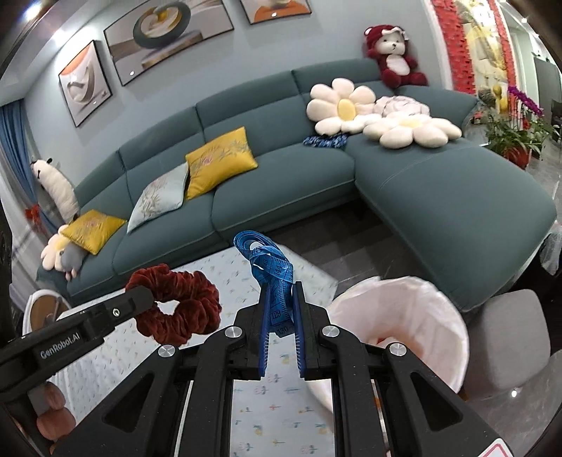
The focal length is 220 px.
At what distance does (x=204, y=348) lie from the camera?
0.07m

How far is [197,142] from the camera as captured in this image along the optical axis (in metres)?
1.30

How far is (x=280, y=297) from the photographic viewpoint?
113 millimetres

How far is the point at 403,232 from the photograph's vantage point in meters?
0.62

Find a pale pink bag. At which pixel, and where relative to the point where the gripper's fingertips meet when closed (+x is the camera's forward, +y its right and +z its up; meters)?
(404, 316), offset (0.231, 0.239, -0.122)

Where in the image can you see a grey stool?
(509, 334)

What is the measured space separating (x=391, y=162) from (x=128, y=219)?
1737 mm

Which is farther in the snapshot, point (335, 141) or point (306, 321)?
point (335, 141)

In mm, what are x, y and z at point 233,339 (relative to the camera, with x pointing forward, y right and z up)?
(74, -18, -39)

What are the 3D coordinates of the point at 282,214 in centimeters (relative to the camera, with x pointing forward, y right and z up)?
(97.0, 0.0, 9.7)

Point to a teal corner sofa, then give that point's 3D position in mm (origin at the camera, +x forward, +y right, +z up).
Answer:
(281, 176), at (957, -5, 270)

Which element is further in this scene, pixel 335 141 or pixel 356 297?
pixel 335 141

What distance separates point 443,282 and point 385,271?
17.50 inches

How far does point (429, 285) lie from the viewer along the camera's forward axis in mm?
300

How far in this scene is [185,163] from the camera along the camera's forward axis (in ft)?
4.10

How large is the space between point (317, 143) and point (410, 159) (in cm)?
53.3

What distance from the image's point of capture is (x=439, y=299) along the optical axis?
27.8cm

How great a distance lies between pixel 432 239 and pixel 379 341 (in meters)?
0.30

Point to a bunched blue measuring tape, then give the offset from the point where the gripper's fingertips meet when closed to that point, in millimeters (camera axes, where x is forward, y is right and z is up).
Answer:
(269, 267), offset (-10, -8, 19)

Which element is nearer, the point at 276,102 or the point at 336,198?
the point at 336,198

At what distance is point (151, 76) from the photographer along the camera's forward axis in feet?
3.51
